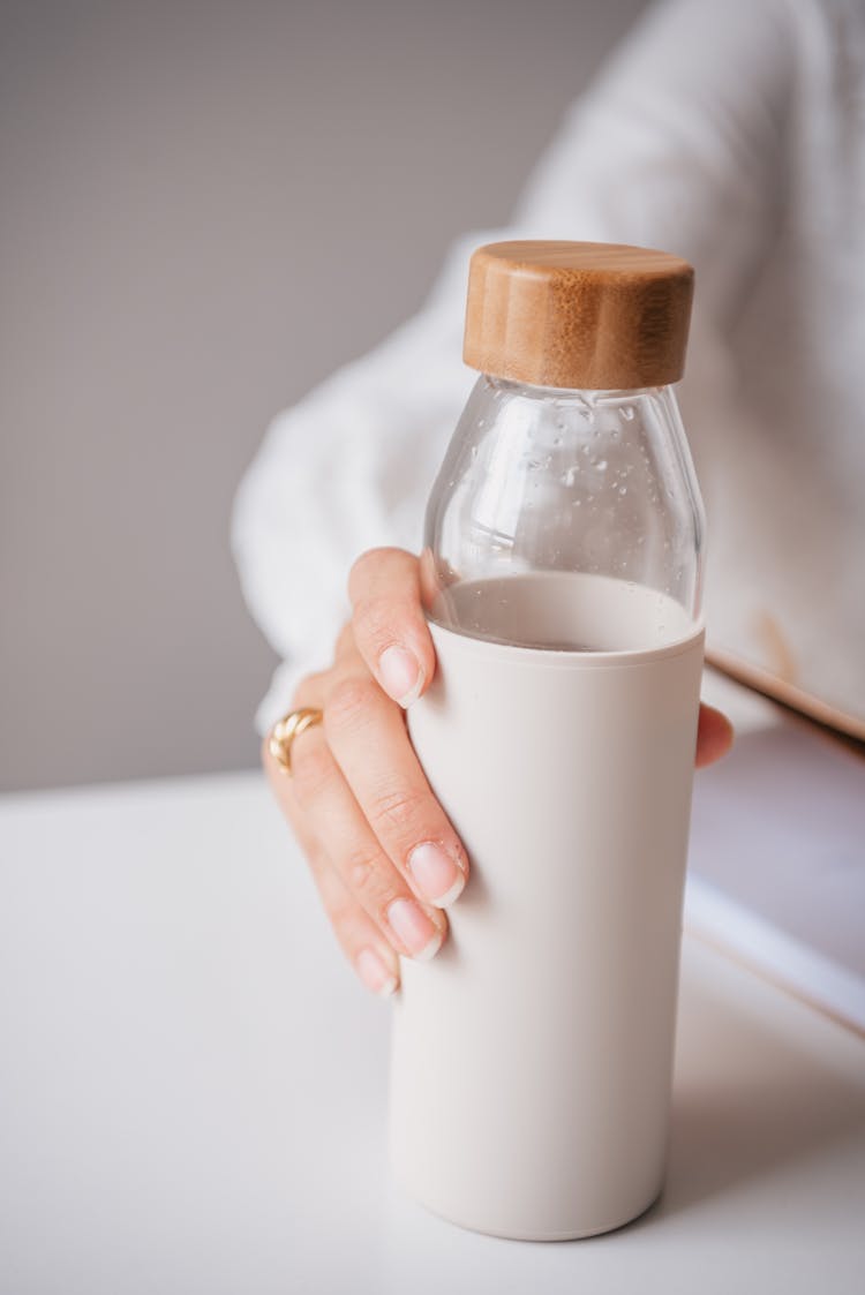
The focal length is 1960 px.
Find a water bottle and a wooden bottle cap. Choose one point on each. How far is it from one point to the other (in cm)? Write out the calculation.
Water bottle: pixel (553, 747), depth ~ 44.0 cm
Wooden bottle cap: pixel (579, 314), depth ~ 41.8 cm
Difference in the image plane ~ 9.4 cm
Depth difference = 44.0 - 41.8 = 2.2 cm
Distance = sqrt(difference in the image plane**2 + depth difference**2) = sqrt(9.4**2 + 2.2**2) = 9.7 cm
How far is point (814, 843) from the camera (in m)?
0.625
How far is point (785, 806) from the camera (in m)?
0.650
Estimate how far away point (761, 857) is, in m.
0.617
